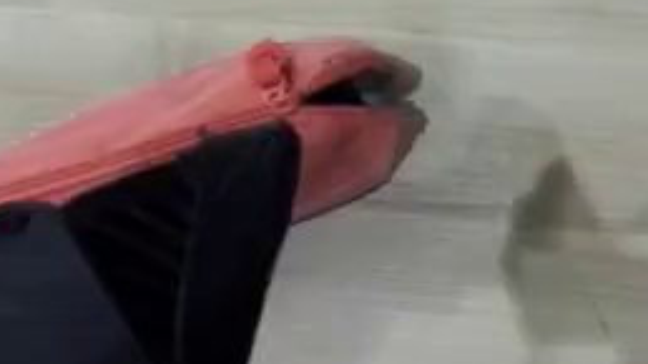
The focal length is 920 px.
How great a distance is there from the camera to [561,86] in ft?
1.442

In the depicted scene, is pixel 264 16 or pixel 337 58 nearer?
pixel 337 58

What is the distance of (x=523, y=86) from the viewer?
445 mm

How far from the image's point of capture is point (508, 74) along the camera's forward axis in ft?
1.471

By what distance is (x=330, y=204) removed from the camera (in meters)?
0.450

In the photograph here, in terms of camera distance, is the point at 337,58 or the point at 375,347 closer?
the point at 337,58

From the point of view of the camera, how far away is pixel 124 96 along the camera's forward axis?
47.0cm

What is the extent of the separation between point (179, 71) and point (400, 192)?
0.446ft

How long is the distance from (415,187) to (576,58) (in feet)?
0.335

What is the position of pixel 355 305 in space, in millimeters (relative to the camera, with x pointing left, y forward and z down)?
(-17, 467, 60)

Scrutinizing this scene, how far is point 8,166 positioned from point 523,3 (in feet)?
0.814

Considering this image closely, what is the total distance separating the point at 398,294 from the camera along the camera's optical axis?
1.512ft

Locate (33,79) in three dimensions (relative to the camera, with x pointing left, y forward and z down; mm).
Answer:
(153, 531, -57)

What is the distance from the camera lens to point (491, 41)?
0.452 metres

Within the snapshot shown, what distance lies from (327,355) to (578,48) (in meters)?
0.195

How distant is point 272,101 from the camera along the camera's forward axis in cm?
39.2

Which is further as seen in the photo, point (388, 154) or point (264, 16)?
point (264, 16)
